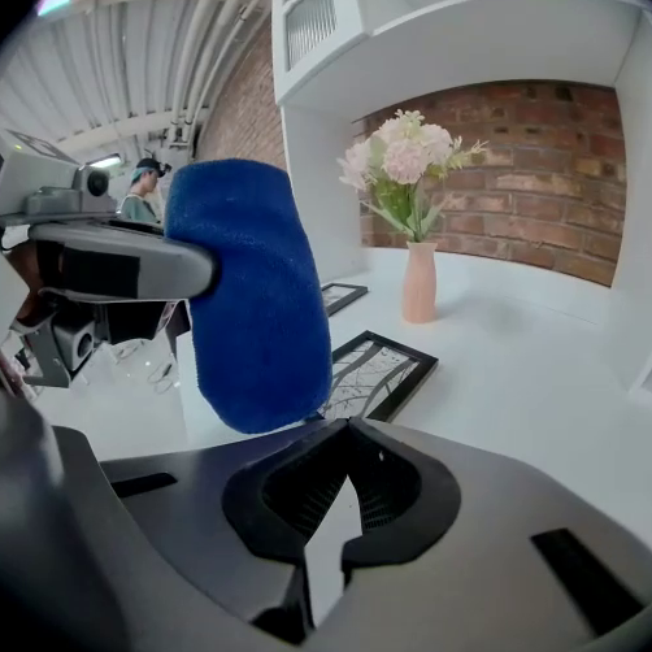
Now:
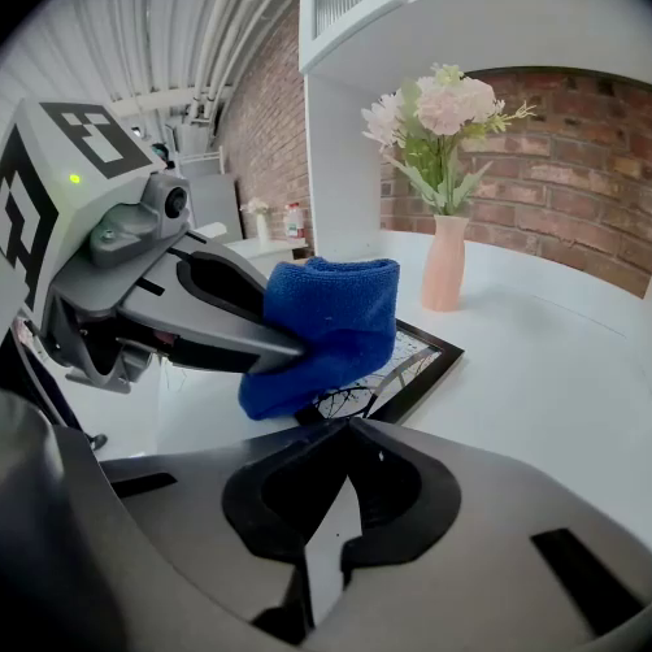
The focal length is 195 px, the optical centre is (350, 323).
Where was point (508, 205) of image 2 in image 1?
[477, 215]
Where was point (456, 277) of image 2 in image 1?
[430, 293]
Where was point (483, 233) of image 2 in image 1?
[456, 243]
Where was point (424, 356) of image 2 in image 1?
[405, 367]
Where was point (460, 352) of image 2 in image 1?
[434, 361]
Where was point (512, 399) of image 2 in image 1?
[481, 394]
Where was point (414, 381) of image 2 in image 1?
[397, 388]
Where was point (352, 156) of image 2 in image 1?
[330, 182]
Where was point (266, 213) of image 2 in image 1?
hidden
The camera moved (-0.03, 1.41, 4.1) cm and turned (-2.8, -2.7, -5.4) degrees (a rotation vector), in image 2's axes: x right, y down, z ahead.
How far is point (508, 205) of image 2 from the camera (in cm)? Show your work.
Match in image 1: (477, 215)
Lens distortion: too large to triangulate
Depth by eye: about 35.0 cm
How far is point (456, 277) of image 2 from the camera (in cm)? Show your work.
Match in image 1: (430, 293)
Lens distortion: too large to triangulate
Depth by eye: about 24.3 cm
